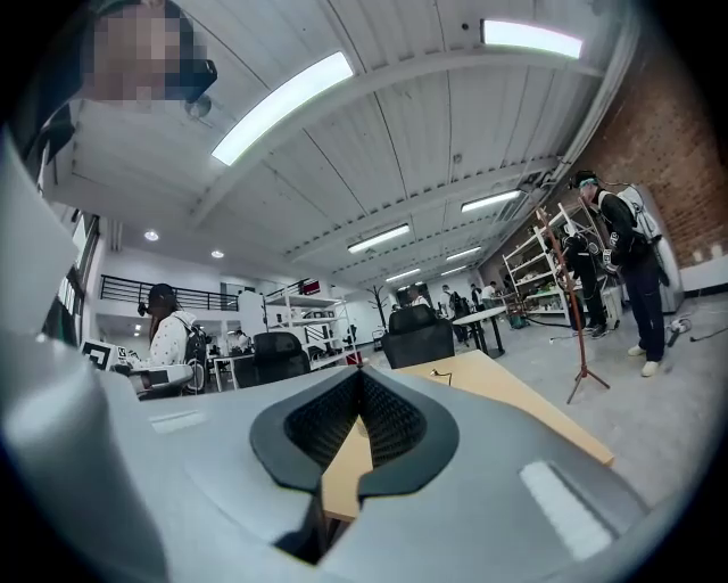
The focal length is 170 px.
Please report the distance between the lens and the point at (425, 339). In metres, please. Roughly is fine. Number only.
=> 0.84
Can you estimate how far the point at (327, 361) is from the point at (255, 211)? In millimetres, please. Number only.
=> 2083
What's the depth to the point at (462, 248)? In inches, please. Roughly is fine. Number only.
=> 141
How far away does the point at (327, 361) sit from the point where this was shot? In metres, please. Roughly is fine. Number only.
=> 2.32
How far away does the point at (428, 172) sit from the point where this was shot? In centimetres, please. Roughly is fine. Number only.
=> 157
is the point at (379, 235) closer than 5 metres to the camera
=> yes
